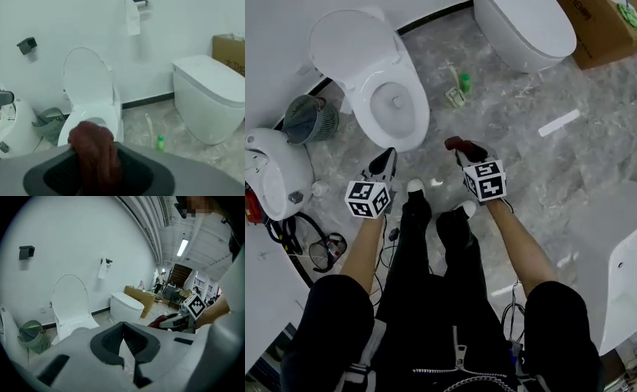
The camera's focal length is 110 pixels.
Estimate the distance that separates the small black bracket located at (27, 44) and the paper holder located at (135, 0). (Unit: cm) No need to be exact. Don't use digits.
one hundred seven centimetres
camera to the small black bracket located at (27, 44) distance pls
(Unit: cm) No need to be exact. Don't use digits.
sixty-nine centimetres
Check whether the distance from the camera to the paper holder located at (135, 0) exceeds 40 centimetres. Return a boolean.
true
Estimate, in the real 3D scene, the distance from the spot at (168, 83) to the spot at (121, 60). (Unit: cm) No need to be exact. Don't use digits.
sixty centimetres
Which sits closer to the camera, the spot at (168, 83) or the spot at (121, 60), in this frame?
the spot at (121, 60)
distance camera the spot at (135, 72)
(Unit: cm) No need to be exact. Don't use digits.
one hundred nine centimetres
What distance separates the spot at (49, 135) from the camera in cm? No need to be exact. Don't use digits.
ninety centimetres
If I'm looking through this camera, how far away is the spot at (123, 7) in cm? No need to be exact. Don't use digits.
seventy-five centimetres
